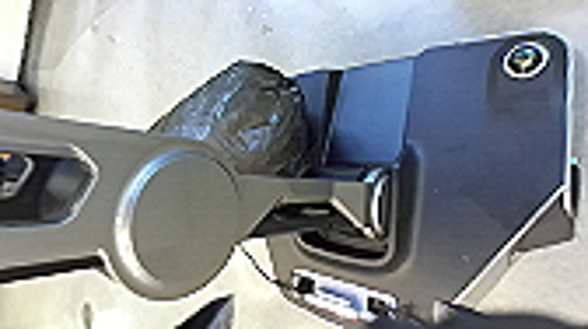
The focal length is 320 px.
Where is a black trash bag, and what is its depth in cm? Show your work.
Pixel: (239, 113)
Opposite edges: (195, 92), (306, 143)
Apparent span = √((306 - 195)² + (143 - 92)²) = 122 px
Actual span ≈ 22.5 cm
Depth = focal length · actual span / apparent span = 320 · 22.5 / 122 = 59.0 cm
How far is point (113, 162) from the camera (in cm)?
23.1
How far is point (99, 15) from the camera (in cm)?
221.9
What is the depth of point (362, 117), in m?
0.688
